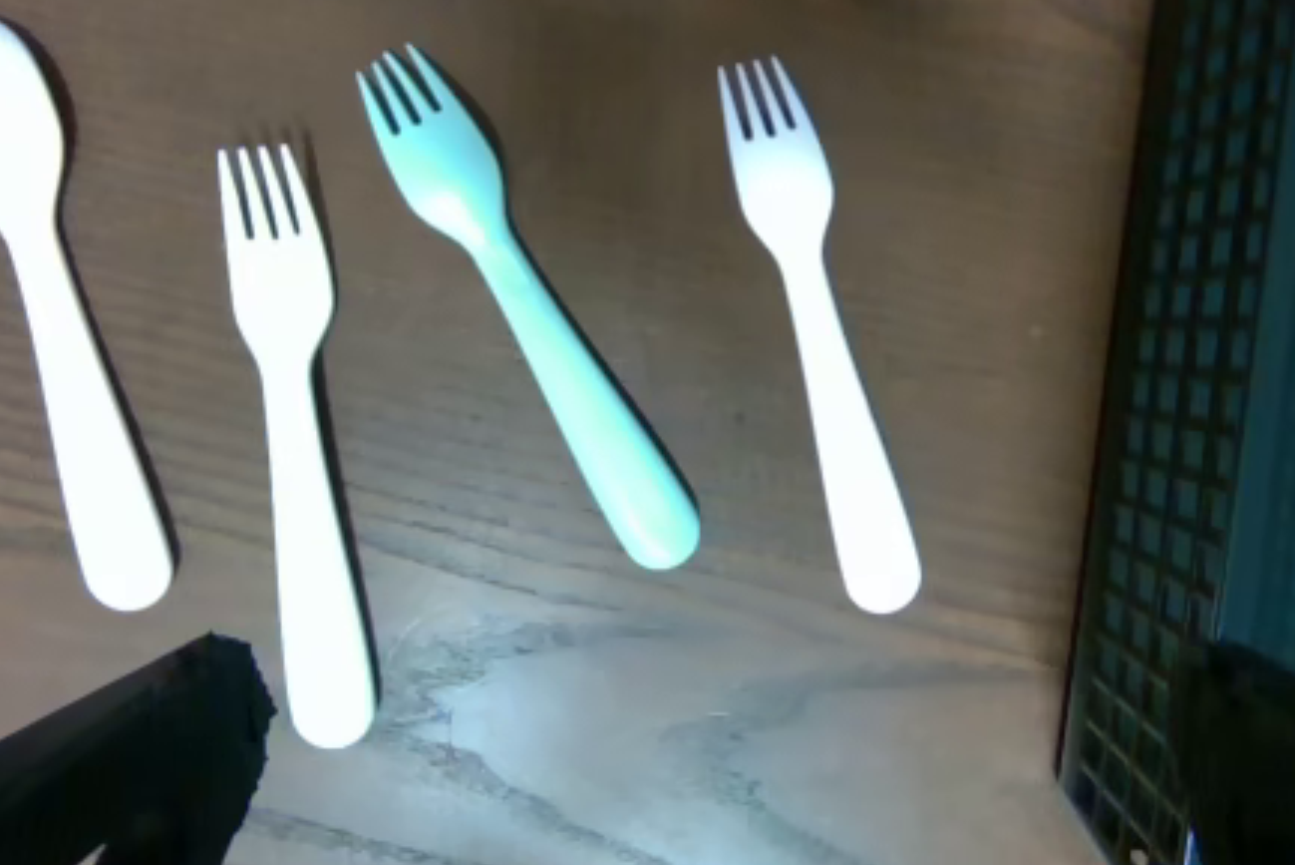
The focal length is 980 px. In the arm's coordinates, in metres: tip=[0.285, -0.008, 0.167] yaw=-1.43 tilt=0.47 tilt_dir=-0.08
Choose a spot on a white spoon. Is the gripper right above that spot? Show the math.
White spoon: at (37, 303)
Going straight down, the gripper lands at: (634, 470)
Offset right in the picture ≈ -0.158 m
Offset up in the picture ≈ 0.045 m
Picture right, in the arm's axes = (cos(yaw), sin(yaw)) = (cos(-1.43), sin(-1.43)) = (0.140, -0.990)
Picture up, in the arm's axes = (-sin(yaw), cos(yaw)) = (0.990, 0.140)
Move = offset right * picture right + offset up * picture up = -0.158 * (0.140, -0.990) + 0.045 * (0.990, 0.140) = (0.022, 0.163) m
New position = tip + move = (0.285, -0.008) + (0.022, 0.163) = (0.307, 0.155) m
Length of the move = sqrt(0.022^2 + 0.163^2) = 0.164 m
Lined up (within 0.02 m)? 0.164 >= 0.02, so no
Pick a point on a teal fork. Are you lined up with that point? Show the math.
Teal fork: at (527, 303)
Going straight down, the gripper lands at: (634, 470)
Offset right in the picture ≈ -0.030 m
Offset up in the picture ≈ 0.046 m
Picture right, in the arm's axes = (cos(yaw), sin(yaw)) = (cos(-1.43), sin(-1.43)) = (0.140, -0.990)
Picture up, in the arm's axes = (-sin(yaw), cos(yaw)) = (0.990, 0.140)
Move = offset right * picture right + offset up * picture up = -0.030 * (0.140, -0.990) + 0.046 * (0.990, 0.140) = (0.041, 0.036) m
New position = tip + move = (0.285, -0.008) + (0.041, 0.036) = (0.326, 0.028) m
Length of the move = sqrt(0.041^2 + 0.036^2) = 0.055 m
Lined up (within 0.02 m)? 0.055 >= 0.02, so no
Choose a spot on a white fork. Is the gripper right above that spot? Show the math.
White fork: at (297, 441)
Going straight down, the gripper lands at: (634, 470)
Offset right in the picture ≈ -0.091 m
Offset up in the picture ≈ 0.008 m
Picture right, in the arm's axes = (cos(yaw), sin(yaw)) = (cos(-1.43), sin(-1.43)) = (0.140, -0.990)
Picture up, in the arm's axes = (-sin(yaw), cos(yaw)) = (0.990, 0.140)
Move = offset right * picture right + offset up * picture up = -0.091 * (0.140, -0.990) + 0.008 * (0.990, 0.140) = (-0.005, 0.091) m
New position = tip + move = (0.285, -0.008) + (-0.005, 0.091) = (0.280, 0.083) m
Length of the move = sqrt((-0.005)^2 + 0.091^2) = 0.091 m
Lined up (within 0.02 m)? 0.091 >= 0.02, so no
